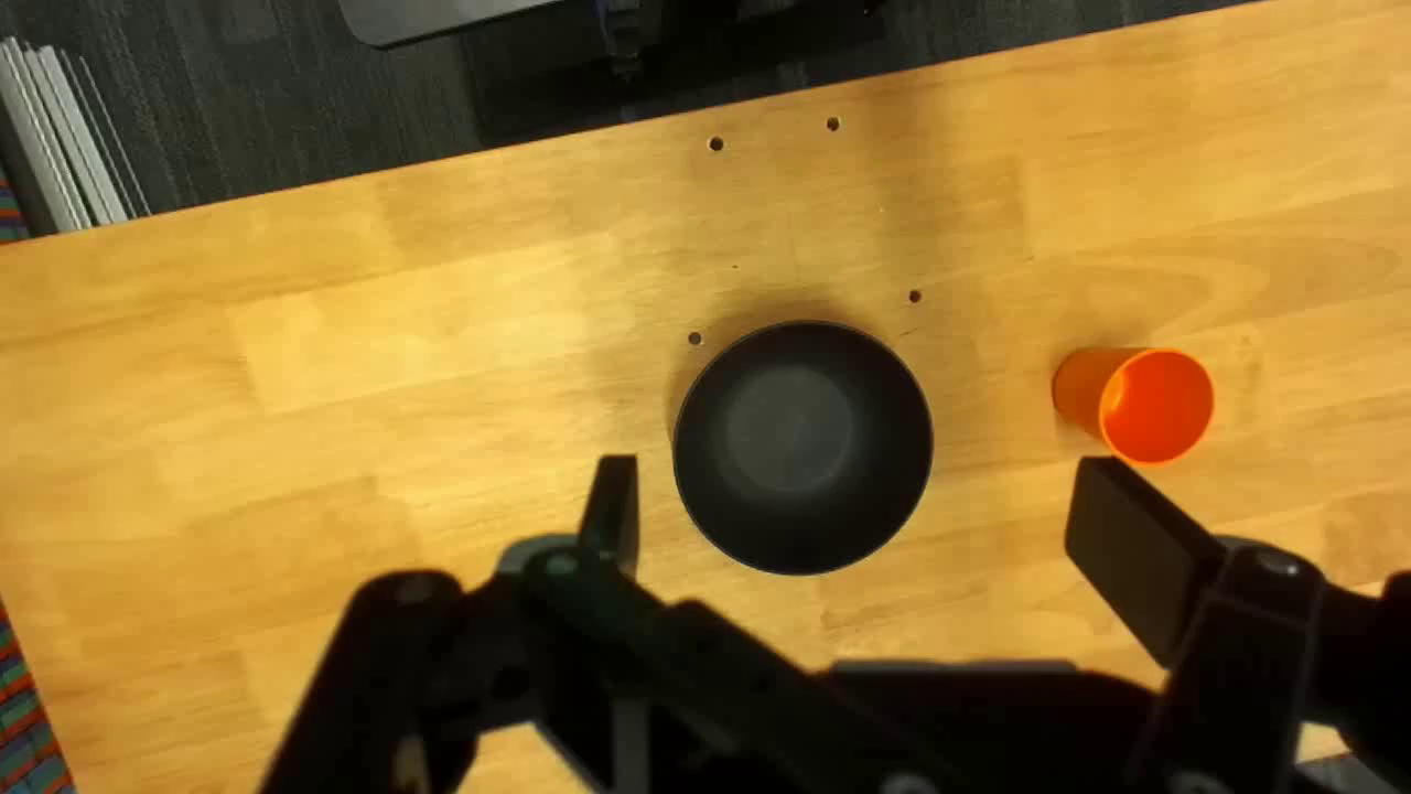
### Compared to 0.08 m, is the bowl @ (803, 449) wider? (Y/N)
Y

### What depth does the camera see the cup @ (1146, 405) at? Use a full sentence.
Seen from the camera, the cup @ (1146, 405) lies at a depth of 0.582 m.

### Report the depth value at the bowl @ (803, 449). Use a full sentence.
The photo places the bowl @ (803, 449) at a depth of 0.591 m.

